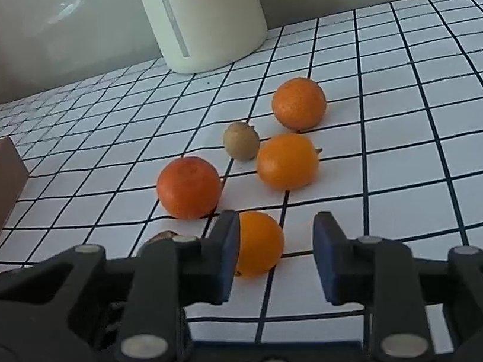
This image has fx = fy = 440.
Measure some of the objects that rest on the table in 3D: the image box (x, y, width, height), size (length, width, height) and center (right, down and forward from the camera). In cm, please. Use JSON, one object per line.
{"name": "orange fruit", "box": [236, 211, 48, 66], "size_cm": [2.5, 1.9, 2.8], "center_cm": [1.0, 3.4, 21.3]}

